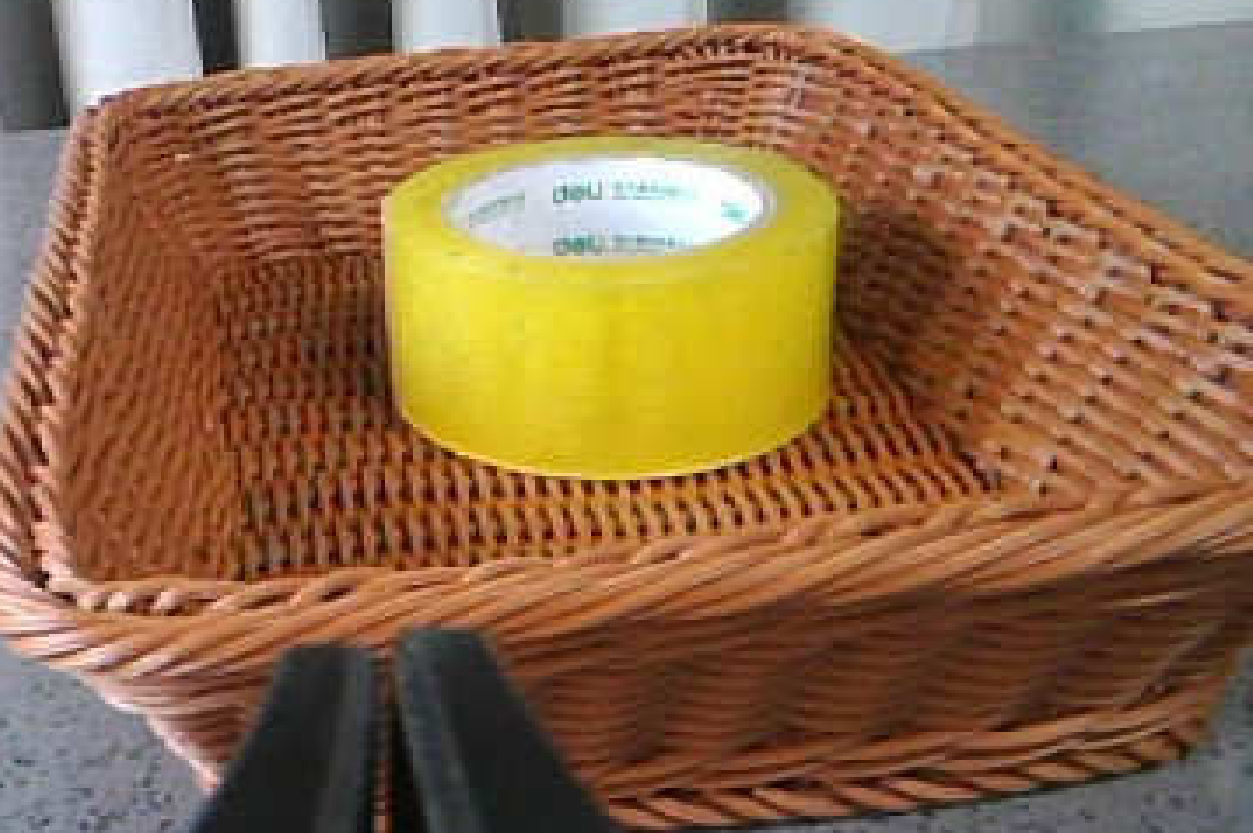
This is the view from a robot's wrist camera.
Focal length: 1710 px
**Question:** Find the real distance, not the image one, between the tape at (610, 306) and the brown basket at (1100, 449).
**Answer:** ~103 mm

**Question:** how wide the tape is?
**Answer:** ~104 mm

